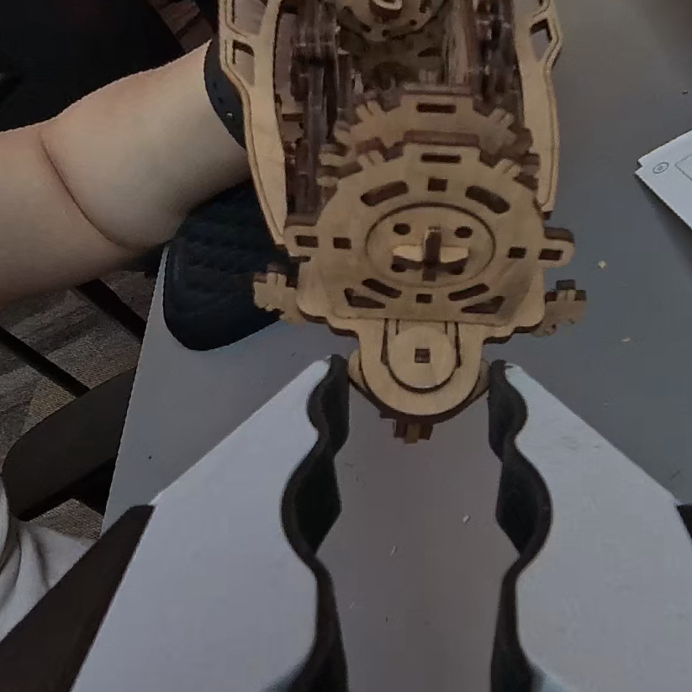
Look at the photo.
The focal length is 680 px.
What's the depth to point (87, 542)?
45.9 centimetres.

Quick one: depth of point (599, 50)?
35.5 centimetres.

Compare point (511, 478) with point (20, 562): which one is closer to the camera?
Point (511, 478).

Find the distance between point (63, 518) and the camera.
146.0 centimetres.

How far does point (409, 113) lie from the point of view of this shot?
12.1 centimetres.

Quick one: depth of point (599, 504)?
8.8 centimetres.

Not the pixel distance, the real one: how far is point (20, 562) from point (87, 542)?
6.4 centimetres.

